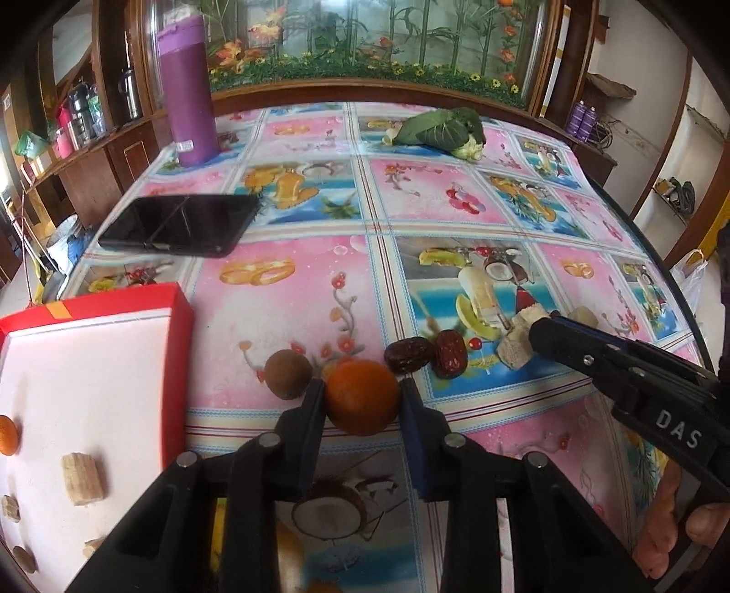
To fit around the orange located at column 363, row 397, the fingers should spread 0.029 meters.
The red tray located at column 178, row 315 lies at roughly 0.128 meters from the camera.
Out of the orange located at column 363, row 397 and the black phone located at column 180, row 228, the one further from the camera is the black phone.
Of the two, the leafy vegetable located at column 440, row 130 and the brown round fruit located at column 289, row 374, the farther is the leafy vegetable.
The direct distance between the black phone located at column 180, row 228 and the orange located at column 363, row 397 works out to 0.200 meters.
